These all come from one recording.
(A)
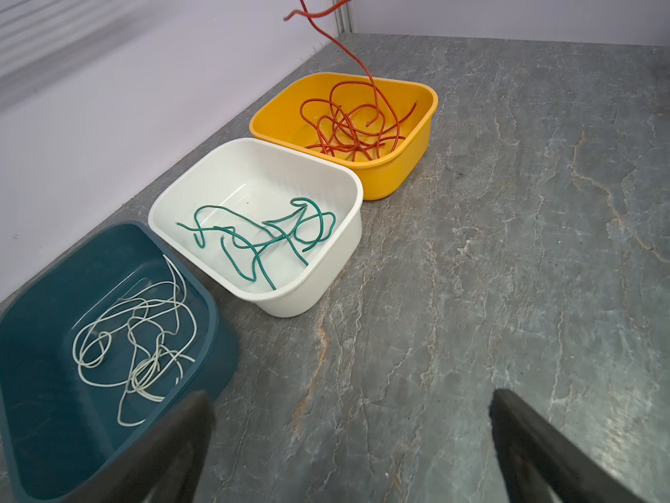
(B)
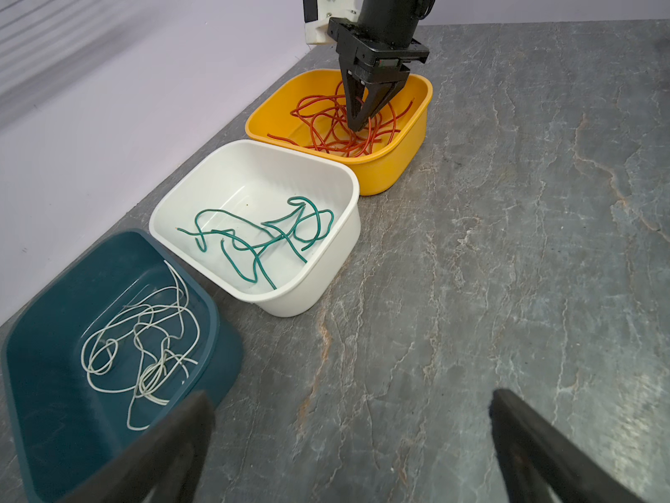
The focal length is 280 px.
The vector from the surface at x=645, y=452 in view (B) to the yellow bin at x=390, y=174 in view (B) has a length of 11.1 inches.
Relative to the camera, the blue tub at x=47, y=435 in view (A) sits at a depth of 9.5 inches.
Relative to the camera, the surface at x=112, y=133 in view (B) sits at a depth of 18.9 inches.
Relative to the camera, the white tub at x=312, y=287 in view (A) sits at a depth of 10.3 inches.
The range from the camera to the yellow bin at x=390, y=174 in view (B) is 12.8 inches.
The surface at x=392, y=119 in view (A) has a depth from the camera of 16.2 inches.
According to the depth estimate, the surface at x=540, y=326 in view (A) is 9.1 inches from the camera.
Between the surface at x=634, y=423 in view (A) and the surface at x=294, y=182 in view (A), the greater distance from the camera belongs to the surface at x=294, y=182 in view (A).
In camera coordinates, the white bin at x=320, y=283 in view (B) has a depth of 10.7 inches.
